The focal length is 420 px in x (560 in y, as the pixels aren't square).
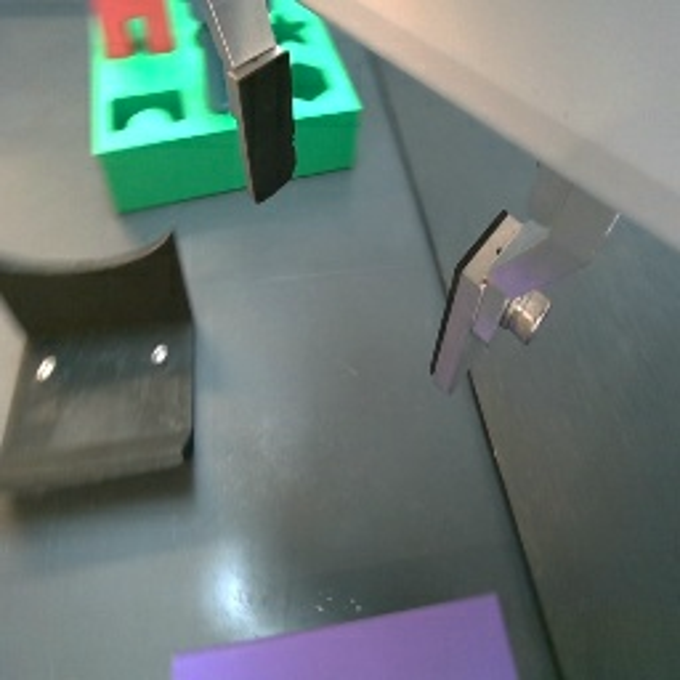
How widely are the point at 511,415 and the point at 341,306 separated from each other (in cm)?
14.3

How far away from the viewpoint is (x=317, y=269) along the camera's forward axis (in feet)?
1.18

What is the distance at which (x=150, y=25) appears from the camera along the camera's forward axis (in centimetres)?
38.2

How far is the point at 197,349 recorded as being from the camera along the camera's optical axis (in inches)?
12.37

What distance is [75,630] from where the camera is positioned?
228 mm

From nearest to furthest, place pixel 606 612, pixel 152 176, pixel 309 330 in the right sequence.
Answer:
pixel 606 612, pixel 309 330, pixel 152 176

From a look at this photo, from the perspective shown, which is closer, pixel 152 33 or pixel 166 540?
pixel 166 540

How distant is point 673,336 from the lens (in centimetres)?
23.1

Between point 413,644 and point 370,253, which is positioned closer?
point 413,644

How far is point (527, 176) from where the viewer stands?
12.57 inches

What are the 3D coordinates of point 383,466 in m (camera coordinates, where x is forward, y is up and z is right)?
(0.285, -0.065, 0.035)

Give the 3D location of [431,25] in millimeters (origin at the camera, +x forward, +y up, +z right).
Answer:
(76, 44, 18)

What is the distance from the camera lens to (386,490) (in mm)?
278

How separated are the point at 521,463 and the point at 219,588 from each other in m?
0.20

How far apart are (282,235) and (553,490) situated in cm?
25.9

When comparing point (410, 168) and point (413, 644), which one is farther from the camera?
point (410, 168)

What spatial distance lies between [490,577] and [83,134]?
1.534ft

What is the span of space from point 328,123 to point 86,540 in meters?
0.31

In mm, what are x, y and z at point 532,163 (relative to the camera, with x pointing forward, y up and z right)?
(320, 103, 156)

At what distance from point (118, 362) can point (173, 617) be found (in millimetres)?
138

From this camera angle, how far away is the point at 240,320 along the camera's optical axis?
329mm

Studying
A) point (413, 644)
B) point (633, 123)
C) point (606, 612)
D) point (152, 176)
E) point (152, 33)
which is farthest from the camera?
point (152, 33)

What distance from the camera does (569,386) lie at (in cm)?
26.2
